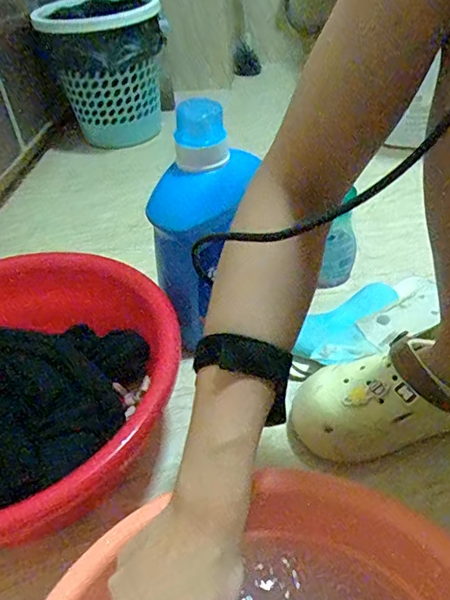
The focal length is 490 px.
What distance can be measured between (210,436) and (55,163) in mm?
946

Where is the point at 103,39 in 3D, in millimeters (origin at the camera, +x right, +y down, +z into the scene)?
(-231, -494, 938)

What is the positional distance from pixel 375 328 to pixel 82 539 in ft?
1.37

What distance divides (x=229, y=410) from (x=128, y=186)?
2.847 feet

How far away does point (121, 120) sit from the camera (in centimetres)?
106.1

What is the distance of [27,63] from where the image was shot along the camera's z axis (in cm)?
91.8

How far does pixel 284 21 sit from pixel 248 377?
4.564ft

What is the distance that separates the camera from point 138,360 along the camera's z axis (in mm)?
571

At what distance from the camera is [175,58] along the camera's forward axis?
1.18 m

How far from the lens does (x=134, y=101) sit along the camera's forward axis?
1.05m

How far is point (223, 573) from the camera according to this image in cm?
28.9

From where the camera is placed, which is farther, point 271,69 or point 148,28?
point 271,69

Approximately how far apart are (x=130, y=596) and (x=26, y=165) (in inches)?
36.07

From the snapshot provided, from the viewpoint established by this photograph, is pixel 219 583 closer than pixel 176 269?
Yes

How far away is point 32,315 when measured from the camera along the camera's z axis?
57.1 centimetres

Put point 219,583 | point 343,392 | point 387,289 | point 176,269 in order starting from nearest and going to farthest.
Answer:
point 219,583
point 343,392
point 176,269
point 387,289

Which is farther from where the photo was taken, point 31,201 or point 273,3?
point 273,3

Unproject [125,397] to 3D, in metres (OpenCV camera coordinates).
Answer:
(-0.117, 0.116, 0.574)

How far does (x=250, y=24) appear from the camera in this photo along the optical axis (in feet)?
4.43

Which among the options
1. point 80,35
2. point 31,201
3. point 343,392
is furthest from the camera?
point 31,201

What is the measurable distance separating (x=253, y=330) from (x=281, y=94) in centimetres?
133.2

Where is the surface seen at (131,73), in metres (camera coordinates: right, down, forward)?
(-0.192, -0.465, 1.014)

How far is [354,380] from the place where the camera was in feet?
1.72
